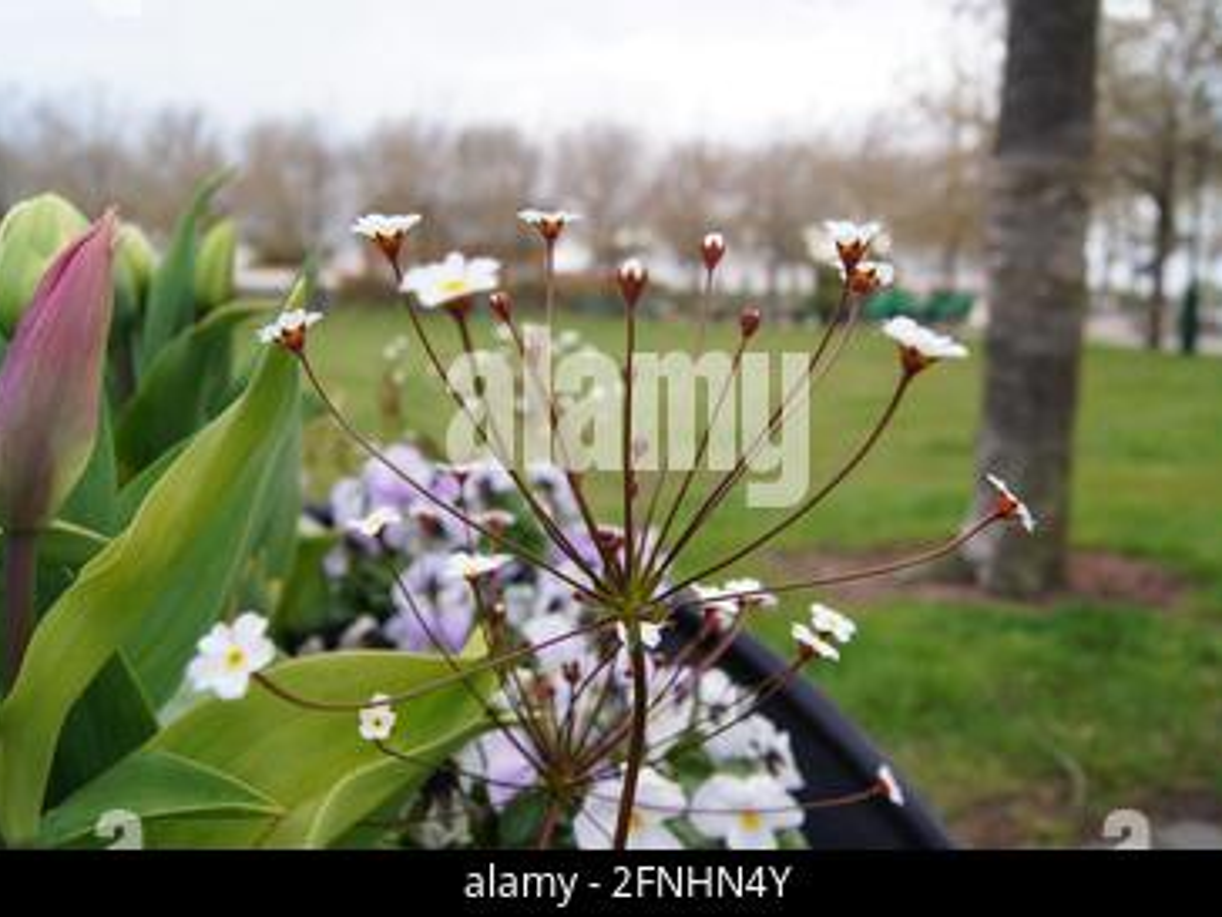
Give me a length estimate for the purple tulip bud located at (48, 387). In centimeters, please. Around 6.1 centimeters.
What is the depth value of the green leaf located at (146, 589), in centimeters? Around 47.3 centimeters.
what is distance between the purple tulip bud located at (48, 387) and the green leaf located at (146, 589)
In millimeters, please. Around 50 millimeters.
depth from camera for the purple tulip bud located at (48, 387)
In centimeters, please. Around 44.4 centimeters.
